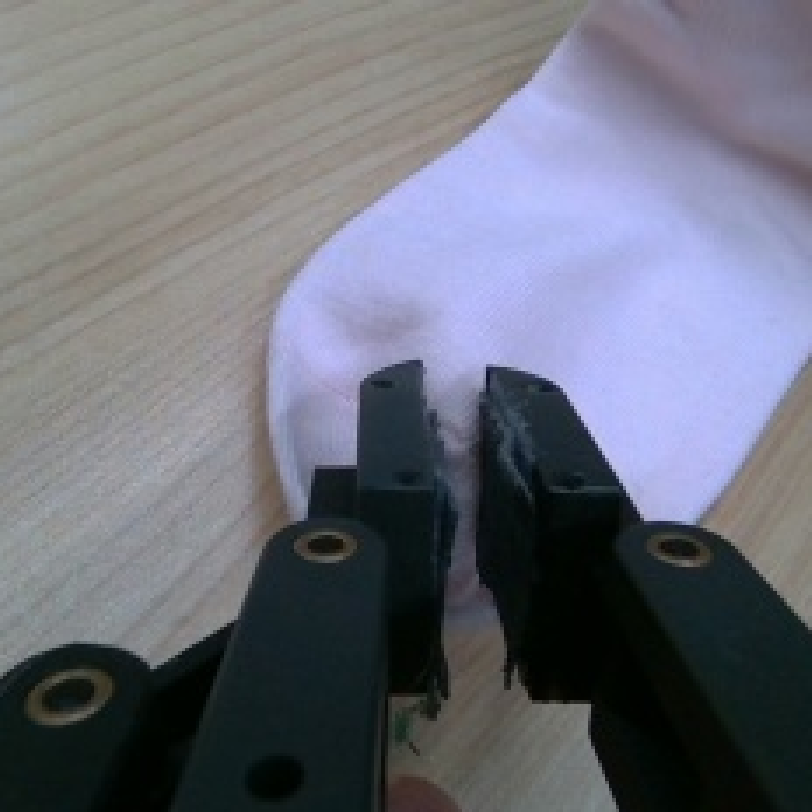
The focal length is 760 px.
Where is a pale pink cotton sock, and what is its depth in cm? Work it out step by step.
Location: (631, 246)
Endpoints: (506, 101), (775, 400)
Apparent size = √((775 − 506)² + (400 − 101)²) = 402 px
Physical size ≈ 8.0 cm
Distance = focal length × physical size ÷ apparent size = 760 × 8.0 ÷ 402 = 15.1 cm
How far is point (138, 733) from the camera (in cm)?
5.4
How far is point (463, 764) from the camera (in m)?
0.094
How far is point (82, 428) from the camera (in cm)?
10.2
